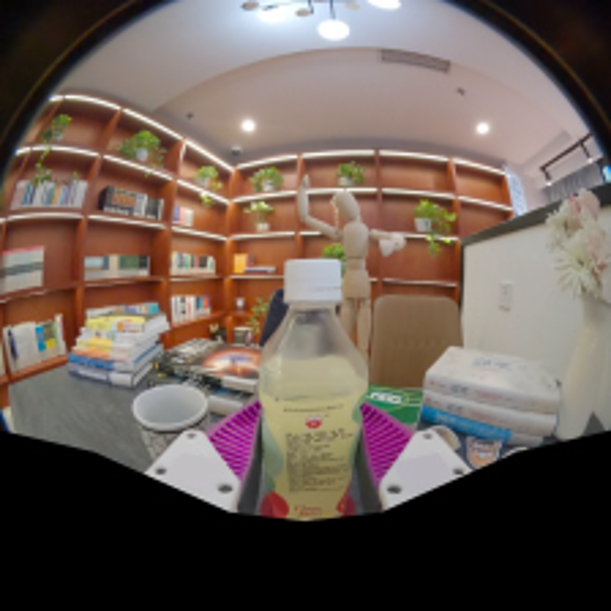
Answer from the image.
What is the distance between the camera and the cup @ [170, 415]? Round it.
About 20 centimeters

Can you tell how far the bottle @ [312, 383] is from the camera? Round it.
About 10 centimeters

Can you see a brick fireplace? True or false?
False

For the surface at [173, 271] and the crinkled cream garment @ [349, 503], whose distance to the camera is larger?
Not in the image

